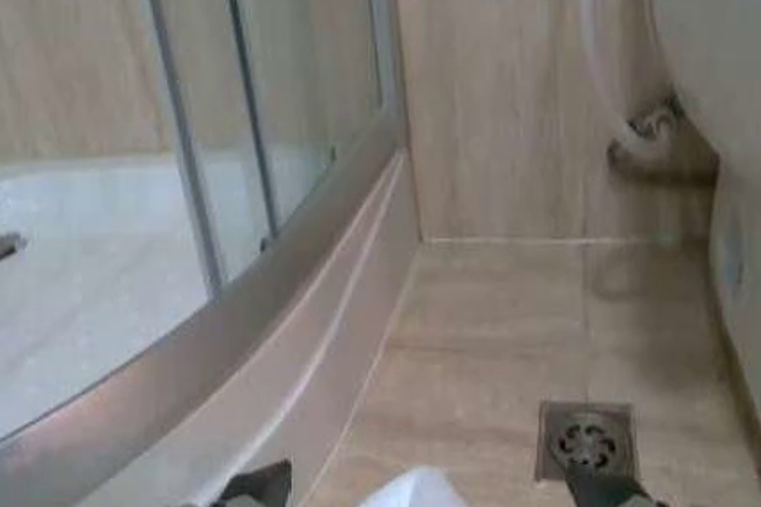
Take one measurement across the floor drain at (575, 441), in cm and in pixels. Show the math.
Real size ≈ 9.5 cm
Edges: (539, 441), (633, 441)
Size in pixels = 633 − 539 = 94 px
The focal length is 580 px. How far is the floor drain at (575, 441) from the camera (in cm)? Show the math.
Depth = focal length × real size ÷ size in pixels = 580 × 9.5 ÷ 94 = 58.6 cm
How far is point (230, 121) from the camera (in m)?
0.537
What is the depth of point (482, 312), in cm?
79.9
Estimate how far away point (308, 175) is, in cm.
66.3
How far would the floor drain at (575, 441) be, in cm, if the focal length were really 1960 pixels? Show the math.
Depth = focal length × real size ÷ size in pixels = 1960 × 9.5 ÷ 94 = 198.1 cm
